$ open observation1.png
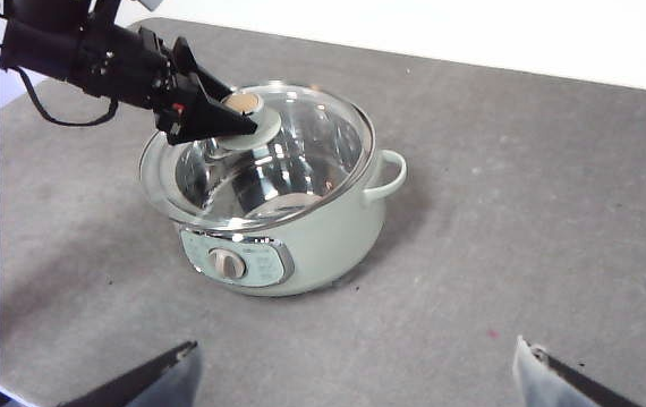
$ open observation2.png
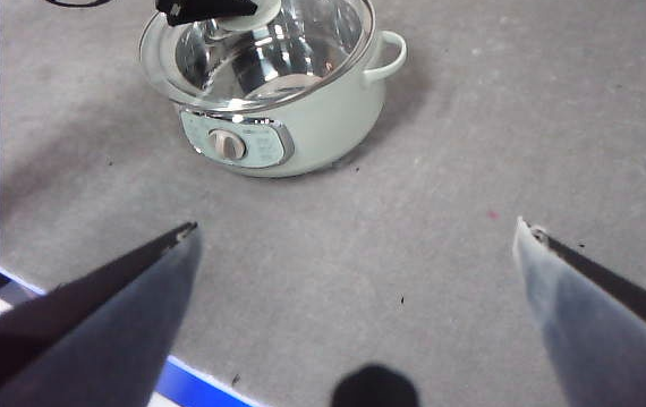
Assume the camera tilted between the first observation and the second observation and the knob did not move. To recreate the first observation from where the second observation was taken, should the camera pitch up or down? up
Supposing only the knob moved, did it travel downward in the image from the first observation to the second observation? no
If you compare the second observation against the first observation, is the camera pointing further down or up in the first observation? up
